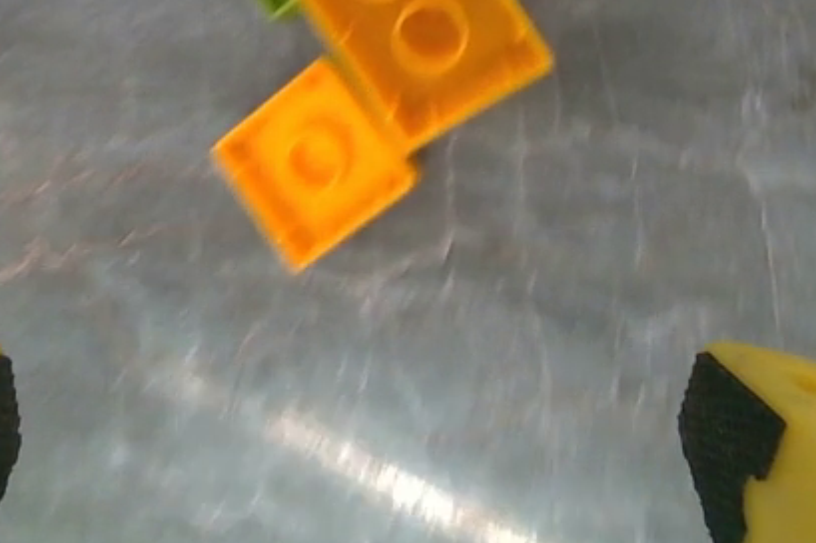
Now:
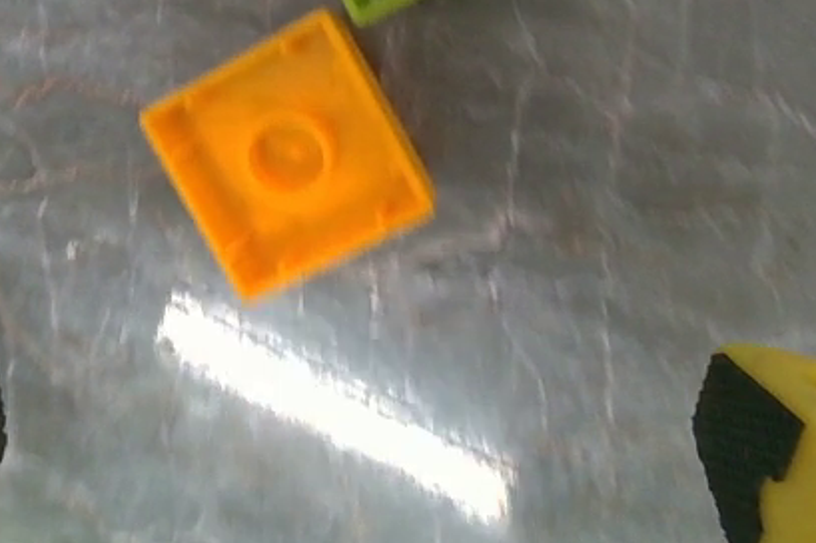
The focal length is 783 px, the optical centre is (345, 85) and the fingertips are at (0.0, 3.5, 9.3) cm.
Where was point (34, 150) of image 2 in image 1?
[129, 216]
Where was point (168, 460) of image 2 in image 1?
[231, 445]
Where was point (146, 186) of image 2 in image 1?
[205, 232]
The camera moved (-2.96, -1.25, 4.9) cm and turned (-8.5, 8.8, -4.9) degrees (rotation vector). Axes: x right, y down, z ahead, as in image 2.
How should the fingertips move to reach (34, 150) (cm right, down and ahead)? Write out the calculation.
Match in image 1: (129, 216)
Lens distortion: small
With the camera's turn undone = (129, 216) rotated by (8.5, -8.8, 4.9) degrees = (-10, 78)
Parallax in y = 78 - 150 = -72 px
Pixels from centre = 78 - 85 = -7 px
Depth = (focal length * move down - pixels from centre * move ahead) / parallax = (783 * (-1.25) - (-7) * 4.9) / (-72) = (-978.75 - (-34.3)) / (-72) = -944.45 / (-72) = 13.1 cm
Right of the camera = (x - centre x) * depth / focal length = (34 - 345) * 13.1 / 783 = -5.2 cm
Down from the camera = (y - centre y) * depth / focal length = (150 - 85) * 13.1 / 783 = 1.1 cm
From the fingertips = (right, down, depth) - fingertips = (-5.2, 1.1, 13.1) - (0.0, 3.5, 9.3) = (-5.2, -2.4, 3.8) cm
Would closing now pinch that exact spot? no
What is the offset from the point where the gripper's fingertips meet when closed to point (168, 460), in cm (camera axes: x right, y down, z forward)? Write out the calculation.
Match in image 1: (231, 445)
Lens distortion: small
With the camera's turn undone = (231, 445) rotated by (8.5, -8.8, 4.9) degrees = (89, 307)
Parallax in y = 307 - 460 = -153 px
Pixels from centre = 307 - 85 = 222 px
Depth = (focal length * move down - pixels from centre * move ahead) / parallax = (783 * (-1.25) - 222 * 4.9) / (-153) = (-978.75 - 1087.8) / (-153) = -2066.55 / (-153) = 13.5 cm
Right of the camera = (x - centre x) * depth / focal length = (168 - 345) * 13.5 / 783 = -3.1 cm
Down from the camera = (y - centre y) * depth / focal length = (460 - 85) * 13.5 / 783 = 6.5 cm
From the fingertips = (right, down, depth) - fingertips = (-3.1, 6.5, 13.5) - (0.0, 3.5, 9.3) = (-3.1, 3.0, 4.2) cm
Would closing now pinch that exact spot? no
